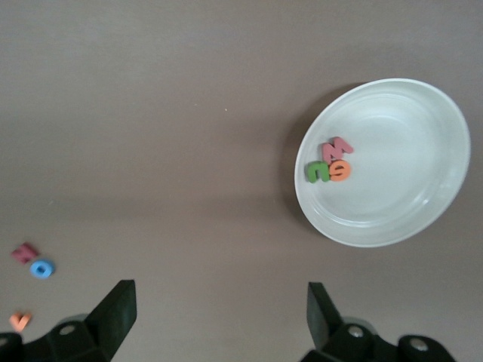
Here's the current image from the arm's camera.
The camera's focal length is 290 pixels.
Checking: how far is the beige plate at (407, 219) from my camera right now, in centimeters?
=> 36.5 centimeters
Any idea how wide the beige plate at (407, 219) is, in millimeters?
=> 199 millimeters
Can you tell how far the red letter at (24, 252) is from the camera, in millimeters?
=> 367 millimeters
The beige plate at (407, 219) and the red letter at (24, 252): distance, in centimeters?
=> 48.7 centimeters
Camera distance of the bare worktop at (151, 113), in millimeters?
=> 322 millimeters
